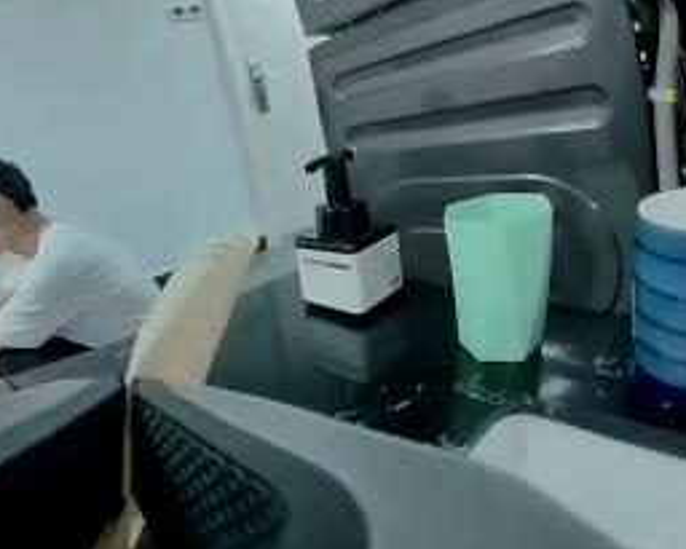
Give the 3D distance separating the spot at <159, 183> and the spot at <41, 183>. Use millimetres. I get 603mm.
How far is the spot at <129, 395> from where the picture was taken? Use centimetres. The depth is 9.7cm.
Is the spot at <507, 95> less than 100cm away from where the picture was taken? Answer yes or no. Yes.
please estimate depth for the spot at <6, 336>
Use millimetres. 734mm, roughly.
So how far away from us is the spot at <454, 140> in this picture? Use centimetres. Its depth is about 60.2cm.
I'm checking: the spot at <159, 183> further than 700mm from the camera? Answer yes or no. Yes.
